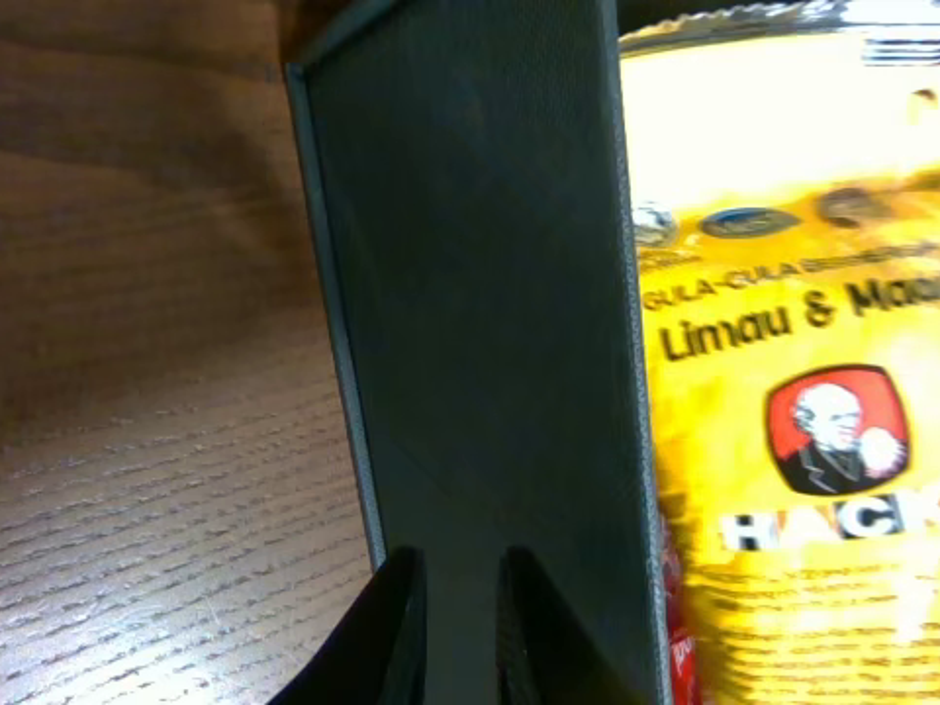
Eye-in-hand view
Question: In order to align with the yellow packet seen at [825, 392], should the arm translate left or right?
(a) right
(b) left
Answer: (a) right

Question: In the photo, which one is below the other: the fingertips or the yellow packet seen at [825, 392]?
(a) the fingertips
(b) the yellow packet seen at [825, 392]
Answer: (a) the fingertips

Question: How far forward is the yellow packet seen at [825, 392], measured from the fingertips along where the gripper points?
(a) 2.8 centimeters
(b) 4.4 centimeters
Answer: (a) 2.8 centimeters

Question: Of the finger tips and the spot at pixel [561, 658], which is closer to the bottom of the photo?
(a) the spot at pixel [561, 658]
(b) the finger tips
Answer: (a) the spot at pixel [561, 658]

